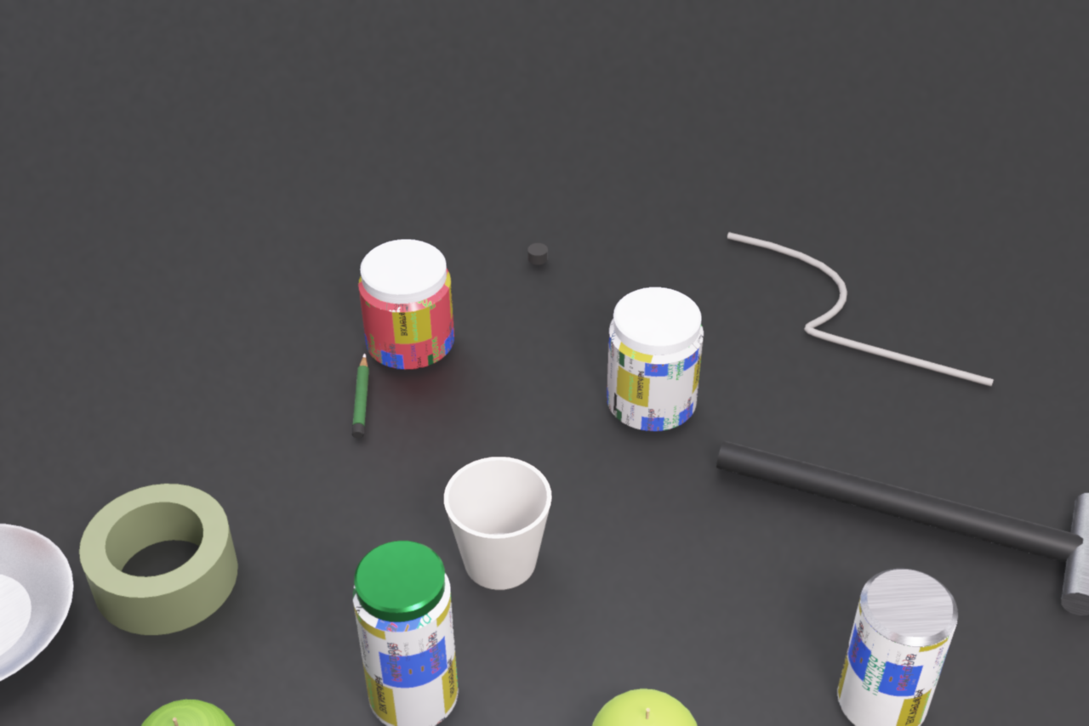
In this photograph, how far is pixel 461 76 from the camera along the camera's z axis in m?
1.681

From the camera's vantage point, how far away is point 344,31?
1759 millimetres

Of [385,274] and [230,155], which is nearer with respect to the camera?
[385,274]

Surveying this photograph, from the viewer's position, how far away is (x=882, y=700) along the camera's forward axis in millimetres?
996

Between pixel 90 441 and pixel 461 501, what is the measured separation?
1.184 feet

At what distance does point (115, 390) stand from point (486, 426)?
0.346 metres

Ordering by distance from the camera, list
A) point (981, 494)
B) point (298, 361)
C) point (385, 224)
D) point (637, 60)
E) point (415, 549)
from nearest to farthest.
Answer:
point (415, 549) → point (981, 494) → point (298, 361) → point (385, 224) → point (637, 60)

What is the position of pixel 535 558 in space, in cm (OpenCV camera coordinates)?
(-0.7, 15.6, 112.4)

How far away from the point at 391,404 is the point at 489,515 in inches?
7.14

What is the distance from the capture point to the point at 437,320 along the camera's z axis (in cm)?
128.2

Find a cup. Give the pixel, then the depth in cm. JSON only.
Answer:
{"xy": [498, 510], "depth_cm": 115.2}

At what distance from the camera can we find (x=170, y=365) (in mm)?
1318

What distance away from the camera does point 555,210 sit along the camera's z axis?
1.491 m

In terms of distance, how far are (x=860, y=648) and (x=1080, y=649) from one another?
0.718ft

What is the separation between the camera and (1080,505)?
1163mm

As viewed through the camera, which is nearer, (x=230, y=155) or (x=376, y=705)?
(x=376, y=705)

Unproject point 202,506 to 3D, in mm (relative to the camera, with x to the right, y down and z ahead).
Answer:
(-275, 115, 1130)

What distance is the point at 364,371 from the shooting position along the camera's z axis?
4.256 ft
